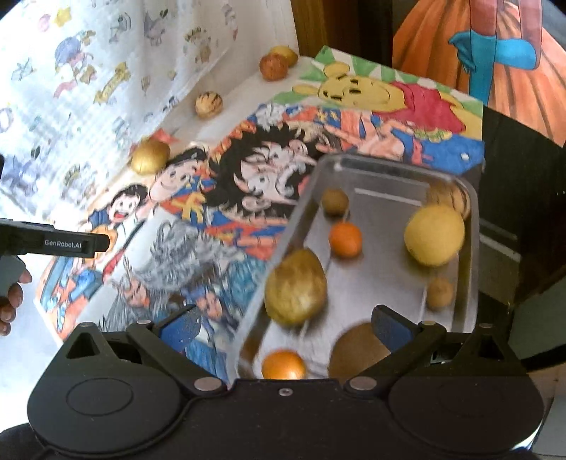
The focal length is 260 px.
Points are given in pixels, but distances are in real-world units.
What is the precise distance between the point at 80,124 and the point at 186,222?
0.222 meters

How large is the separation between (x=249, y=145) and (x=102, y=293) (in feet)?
0.974

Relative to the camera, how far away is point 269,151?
1.191 ft

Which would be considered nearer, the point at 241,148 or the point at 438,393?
the point at 438,393

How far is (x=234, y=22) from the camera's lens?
0.376 m

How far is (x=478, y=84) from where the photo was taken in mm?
482

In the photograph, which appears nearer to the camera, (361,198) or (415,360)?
(415,360)

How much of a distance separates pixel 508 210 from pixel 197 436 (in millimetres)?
1113

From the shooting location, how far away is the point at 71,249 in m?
0.172

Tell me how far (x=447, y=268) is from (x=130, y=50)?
0.500 m

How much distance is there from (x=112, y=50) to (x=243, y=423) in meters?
0.432

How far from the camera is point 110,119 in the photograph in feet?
0.976

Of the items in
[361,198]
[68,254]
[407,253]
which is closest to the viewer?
[68,254]

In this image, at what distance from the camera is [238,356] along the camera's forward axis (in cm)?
21.6

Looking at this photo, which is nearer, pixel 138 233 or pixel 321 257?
pixel 321 257

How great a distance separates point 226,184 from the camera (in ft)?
1.131

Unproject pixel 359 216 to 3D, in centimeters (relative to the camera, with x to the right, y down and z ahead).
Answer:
(8.2, -3.1, 28.7)

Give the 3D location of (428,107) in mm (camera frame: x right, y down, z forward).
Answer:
(256, -246, 381)

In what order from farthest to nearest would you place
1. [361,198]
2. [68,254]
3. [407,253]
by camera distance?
[361,198] > [407,253] > [68,254]

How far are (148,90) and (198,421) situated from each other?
1.492 feet

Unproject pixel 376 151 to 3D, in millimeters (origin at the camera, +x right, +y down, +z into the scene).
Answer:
(121, -124, 327)

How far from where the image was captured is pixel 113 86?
27.0 centimetres

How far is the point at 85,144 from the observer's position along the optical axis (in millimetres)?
282
